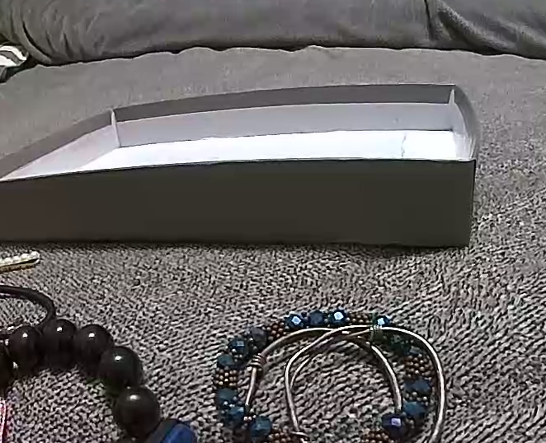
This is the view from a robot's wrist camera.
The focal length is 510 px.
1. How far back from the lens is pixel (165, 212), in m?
About 0.226 metres.
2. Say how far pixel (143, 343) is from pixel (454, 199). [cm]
About 12.7 centimetres.
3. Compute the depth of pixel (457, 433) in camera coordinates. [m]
About 0.125 metres.
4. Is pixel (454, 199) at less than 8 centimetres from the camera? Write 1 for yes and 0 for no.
0
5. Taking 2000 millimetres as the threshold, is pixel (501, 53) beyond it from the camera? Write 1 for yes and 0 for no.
0
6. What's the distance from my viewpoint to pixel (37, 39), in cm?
About 108.9 centimetres.
